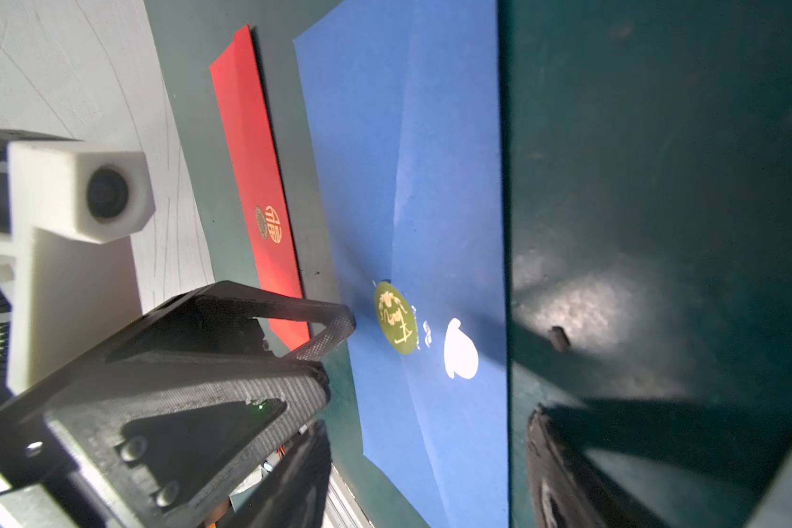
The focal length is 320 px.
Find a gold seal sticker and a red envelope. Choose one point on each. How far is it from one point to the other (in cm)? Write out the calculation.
Gold seal sticker: at (396, 318), depth ~ 13.8 cm
Red envelope: at (236, 76), depth ~ 21.6 cm
Gap in the image plane ~ 18.2 cm
Depth gap = 21.6 - 13.8 = 7.8 cm
Distance = sqrt(gap in the image plane**2 + depth gap**2) = sqrt(18.2**2 + 7.8**2) = 19.8 cm
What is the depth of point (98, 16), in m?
0.401
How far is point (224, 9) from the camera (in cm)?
20.7
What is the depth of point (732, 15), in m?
0.049
